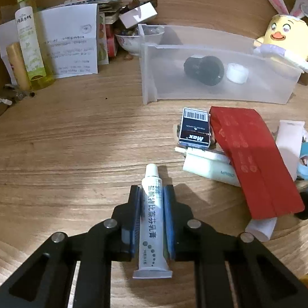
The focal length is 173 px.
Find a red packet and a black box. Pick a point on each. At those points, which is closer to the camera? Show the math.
Red packet: at (251, 159), depth ≈ 12.2 cm
Black box: at (195, 131), depth ≈ 15.3 cm
Compare the depths: 12.2 < 15.3
Closer to the camera: red packet
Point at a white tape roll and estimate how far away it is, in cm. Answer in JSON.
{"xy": [237, 73], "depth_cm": 18.8}
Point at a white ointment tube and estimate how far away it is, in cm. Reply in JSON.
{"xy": [151, 218], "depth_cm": 9.4}
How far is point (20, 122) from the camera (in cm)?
19.3
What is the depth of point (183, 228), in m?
0.072
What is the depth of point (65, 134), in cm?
17.6
